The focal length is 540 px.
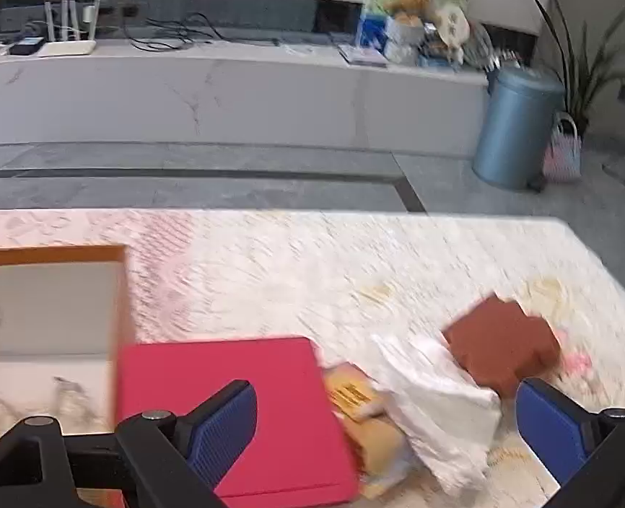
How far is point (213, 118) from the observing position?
1.631m

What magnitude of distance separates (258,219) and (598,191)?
5.220 feet

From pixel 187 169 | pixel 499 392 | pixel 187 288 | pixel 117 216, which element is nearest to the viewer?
pixel 499 392

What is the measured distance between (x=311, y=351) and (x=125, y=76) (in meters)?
1.464

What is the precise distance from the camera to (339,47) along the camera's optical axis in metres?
1.739

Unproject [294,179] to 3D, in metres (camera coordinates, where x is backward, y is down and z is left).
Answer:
(-1.542, -0.214, 0.053)

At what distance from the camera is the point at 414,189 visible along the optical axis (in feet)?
5.171

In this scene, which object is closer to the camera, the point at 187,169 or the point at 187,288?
the point at 187,288

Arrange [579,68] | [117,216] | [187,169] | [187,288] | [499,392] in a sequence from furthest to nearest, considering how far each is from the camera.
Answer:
1. [579,68]
2. [187,169]
3. [117,216]
4. [187,288]
5. [499,392]

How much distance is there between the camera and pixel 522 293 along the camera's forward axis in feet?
1.819

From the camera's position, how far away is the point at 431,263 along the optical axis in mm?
582

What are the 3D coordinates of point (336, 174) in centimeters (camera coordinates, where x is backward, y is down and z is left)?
(-159.7, -23.5, -7.0)

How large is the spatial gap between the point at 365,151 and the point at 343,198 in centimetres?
34.0

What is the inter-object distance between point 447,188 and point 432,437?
1.354 metres

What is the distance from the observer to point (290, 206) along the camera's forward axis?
1.418m

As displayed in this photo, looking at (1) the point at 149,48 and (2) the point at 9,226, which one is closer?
(2) the point at 9,226

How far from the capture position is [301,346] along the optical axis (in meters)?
0.300

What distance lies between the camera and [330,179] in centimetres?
156.8

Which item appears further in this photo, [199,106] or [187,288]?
[199,106]

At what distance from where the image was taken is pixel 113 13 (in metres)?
1.588

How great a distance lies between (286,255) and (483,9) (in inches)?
63.29

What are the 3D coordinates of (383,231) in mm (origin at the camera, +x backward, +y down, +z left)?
(-626, -27, -83)

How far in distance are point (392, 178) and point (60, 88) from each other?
107.8cm
